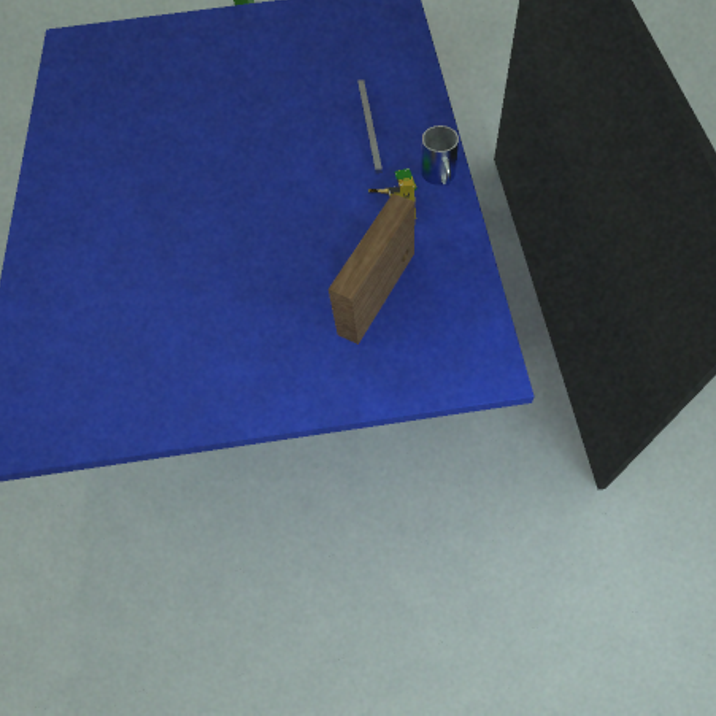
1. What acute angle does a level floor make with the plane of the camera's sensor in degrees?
27
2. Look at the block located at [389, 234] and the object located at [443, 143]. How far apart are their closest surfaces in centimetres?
14.9
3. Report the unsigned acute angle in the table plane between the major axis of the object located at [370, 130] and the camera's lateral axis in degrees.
82
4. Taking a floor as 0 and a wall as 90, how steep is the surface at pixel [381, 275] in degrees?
90
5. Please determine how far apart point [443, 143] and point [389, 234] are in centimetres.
33.5
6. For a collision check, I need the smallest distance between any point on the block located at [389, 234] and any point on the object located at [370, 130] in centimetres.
18.7
